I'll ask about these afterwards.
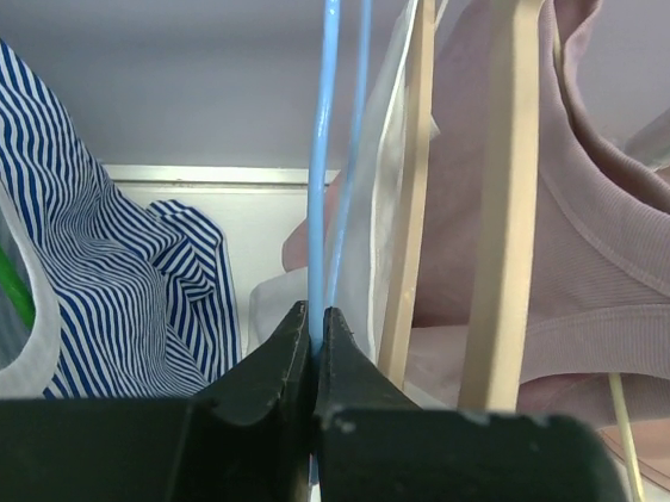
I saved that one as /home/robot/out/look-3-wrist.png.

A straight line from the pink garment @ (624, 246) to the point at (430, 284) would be 15.9 centimeters long.
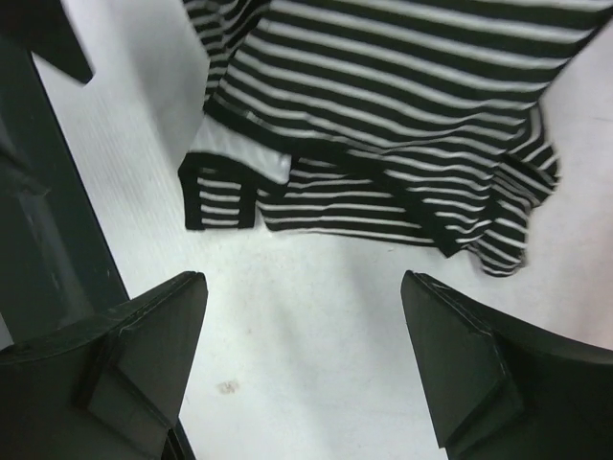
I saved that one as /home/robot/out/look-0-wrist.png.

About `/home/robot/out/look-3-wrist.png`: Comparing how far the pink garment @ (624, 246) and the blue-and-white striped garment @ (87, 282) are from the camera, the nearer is the pink garment.
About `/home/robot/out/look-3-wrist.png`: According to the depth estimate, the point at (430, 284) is 32.4 centimeters from the camera.
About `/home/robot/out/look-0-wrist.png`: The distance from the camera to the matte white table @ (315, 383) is 30.3 centimeters.
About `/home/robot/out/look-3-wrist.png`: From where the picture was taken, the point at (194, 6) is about 37.3 centimeters away.
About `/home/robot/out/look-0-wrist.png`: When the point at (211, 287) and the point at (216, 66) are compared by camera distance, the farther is the point at (211, 287).
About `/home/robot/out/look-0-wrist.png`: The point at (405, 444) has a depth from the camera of 29.7 centimeters.
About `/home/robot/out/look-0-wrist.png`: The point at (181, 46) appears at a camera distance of 28.1 centimeters.
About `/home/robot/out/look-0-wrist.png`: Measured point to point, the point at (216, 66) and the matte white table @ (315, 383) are 24.7 centimeters apart.
